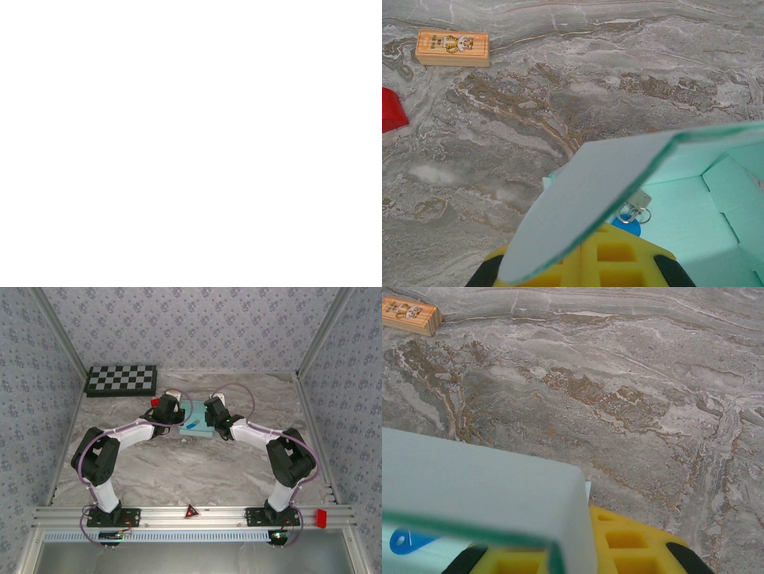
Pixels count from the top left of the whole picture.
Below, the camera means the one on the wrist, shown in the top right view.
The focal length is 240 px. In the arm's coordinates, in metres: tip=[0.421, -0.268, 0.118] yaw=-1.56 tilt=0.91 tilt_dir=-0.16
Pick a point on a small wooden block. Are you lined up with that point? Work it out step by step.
Small wooden block: at (452, 47)
Going straight down, the gripper lands at: (579, 232)
Error right in the image ≈ -0.100 m
Error up in the image ≈ 0.159 m
Image right, in the arm's axes = (cos(yaw), sin(yaw)) = (cos(-1.56), sin(-1.56)) = (0.011, -1.000)
Image up, in the arm's axes = (-sin(yaw), cos(yaw)) = (1.000, 0.011)
Move = error right · image right + error up · image up = -0.100 · (0.011, -1.000) + 0.159 · (1.000, 0.011) = (0.158, 0.102) m
Target = tip + move = (0.421, -0.268) + (0.158, 0.102) = (0.579, -0.166) m
Length of the move = √(0.158² + 0.102²) = 0.188 m
Lined up (within 0.02 m)? 0.188 ≥ 0.02, so no
